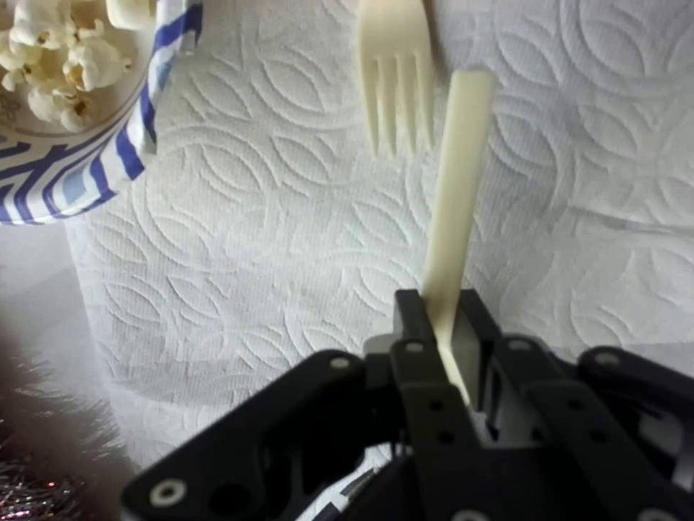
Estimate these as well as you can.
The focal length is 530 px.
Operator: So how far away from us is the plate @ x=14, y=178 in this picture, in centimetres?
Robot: about 18.2 cm
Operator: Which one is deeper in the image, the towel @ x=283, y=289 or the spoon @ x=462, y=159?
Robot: the towel
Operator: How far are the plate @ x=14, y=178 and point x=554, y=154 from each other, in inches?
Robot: about 7.3 in
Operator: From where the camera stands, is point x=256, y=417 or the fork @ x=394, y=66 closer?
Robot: point x=256, y=417
